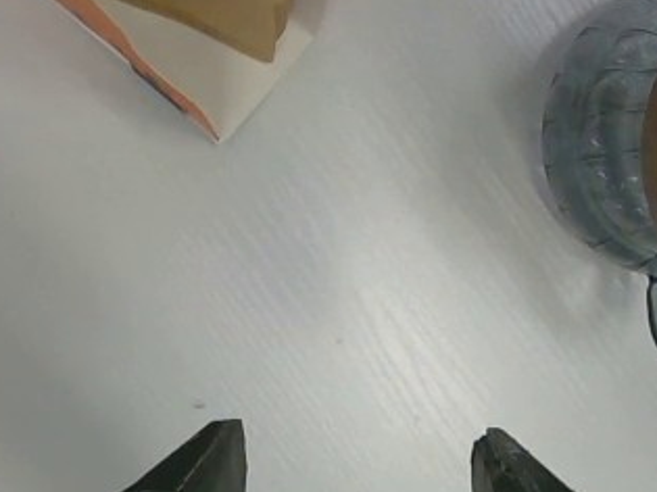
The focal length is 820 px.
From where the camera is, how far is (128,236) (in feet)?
1.041

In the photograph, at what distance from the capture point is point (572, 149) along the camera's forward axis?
0.296m

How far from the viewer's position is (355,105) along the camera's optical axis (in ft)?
1.046

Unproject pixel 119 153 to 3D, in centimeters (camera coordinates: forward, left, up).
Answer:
(31.4, 7.8, 3.4)

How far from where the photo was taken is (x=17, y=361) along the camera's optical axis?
1.047 feet

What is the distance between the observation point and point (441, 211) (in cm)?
32.5

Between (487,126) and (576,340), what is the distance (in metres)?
0.096

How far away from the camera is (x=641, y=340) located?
1.104ft

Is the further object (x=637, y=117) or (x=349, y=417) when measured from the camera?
(x=349, y=417)

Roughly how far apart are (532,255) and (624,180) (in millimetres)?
65

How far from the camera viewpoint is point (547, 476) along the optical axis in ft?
0.374

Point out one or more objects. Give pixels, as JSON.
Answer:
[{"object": "grey glass jug", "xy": [607, 115]}]

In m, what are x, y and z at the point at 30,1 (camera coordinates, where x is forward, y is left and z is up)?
(0.307, 0.107, 0.087)

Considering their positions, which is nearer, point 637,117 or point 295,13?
point 637,117

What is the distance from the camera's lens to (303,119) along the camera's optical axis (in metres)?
0.318

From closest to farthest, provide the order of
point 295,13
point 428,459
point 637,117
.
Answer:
1. point 637,117
2. point 295,13
3. point 428,459

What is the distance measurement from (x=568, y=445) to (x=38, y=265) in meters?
0.229

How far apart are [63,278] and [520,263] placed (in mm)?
180
